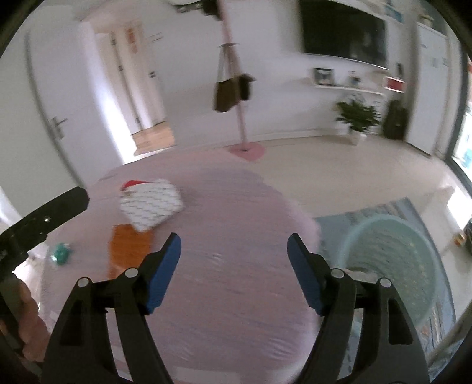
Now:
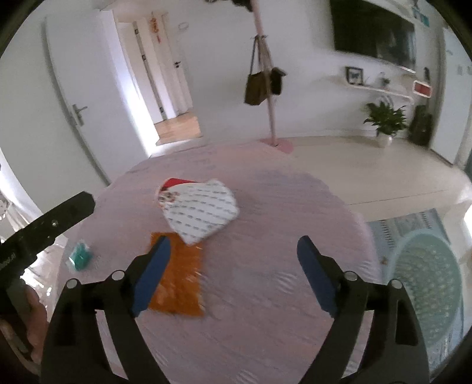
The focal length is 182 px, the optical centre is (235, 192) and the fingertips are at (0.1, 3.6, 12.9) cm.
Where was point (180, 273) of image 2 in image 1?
[132, 256]
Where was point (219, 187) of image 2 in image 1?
[165, 184]
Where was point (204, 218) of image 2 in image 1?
[152, 210]
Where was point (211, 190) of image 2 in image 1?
[159, 187]
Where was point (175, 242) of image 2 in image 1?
[130, 231]
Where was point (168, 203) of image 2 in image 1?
[125, 199]
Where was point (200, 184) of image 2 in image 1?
[152, 183]
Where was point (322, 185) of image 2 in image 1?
[259, 178]
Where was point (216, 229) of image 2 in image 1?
[162, 218]
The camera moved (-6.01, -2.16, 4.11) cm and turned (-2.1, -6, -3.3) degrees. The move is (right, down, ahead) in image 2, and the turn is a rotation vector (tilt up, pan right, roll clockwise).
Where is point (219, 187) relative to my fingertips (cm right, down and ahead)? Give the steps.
In image 1: (165, 184)
Lens distortion: too large to triangulate
Depth: about 23.8 cm
Right of the camera = (x - centre x) * depth / focal length = (219 - 235) * 23.8 / 182 = -2.1 cm
Down from the camera = (y - centre y) * depth / focal length = (187 - 192) * 23.8 / 182 = -0.7 cm
From the fingertips = (right, down, depth) - fingertips = (-2.1, -0.7, 23.8) - (0.1, 3.6, 12.9) = (-2.2, -4.3, 10.9) cm
Between the fingers? no
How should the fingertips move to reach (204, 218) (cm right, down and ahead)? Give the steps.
In image 1: (152, 210)
Lens distortion: too large to triangulate
Depth: about 22.0 cm
Right of the camera: about -3.8 cm
Down from the camera: about 3.3 cm
From the fingertips = (right, down, depth) - fingertips = (-3.8, 3.3, 22.0) - (0.1, 3.6, 12.9) = (-3.9, -0.3, 9.1) cm
Between the fingers? no
